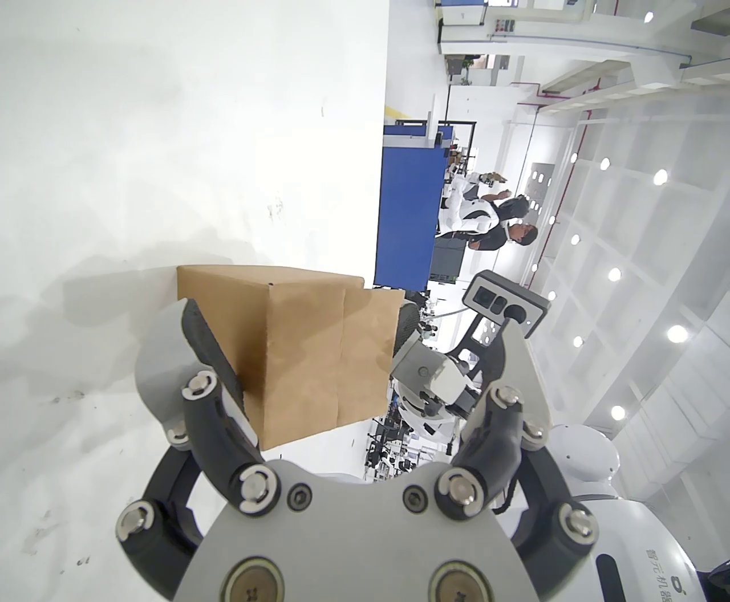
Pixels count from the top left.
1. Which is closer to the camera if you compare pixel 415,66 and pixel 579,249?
pixel 415,66
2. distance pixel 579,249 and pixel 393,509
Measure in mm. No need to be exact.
7546
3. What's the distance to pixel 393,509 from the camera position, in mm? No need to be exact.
56
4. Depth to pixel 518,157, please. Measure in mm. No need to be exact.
6230
